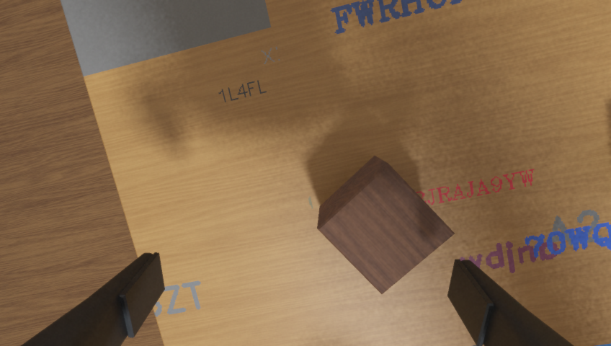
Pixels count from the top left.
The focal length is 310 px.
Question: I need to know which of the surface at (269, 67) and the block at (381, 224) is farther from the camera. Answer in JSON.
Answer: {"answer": "surface at (269, 67)"}

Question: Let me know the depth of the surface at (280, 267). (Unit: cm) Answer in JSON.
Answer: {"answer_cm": 18.1}

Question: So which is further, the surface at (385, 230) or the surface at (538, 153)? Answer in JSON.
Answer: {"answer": "surface at (538, 153)"}

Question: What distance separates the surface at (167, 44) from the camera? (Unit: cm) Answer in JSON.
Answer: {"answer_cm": 16.8}

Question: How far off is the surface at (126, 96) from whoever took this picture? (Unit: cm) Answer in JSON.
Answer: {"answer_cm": 17.3}

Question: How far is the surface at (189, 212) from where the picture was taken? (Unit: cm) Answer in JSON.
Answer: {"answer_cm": 18.0}

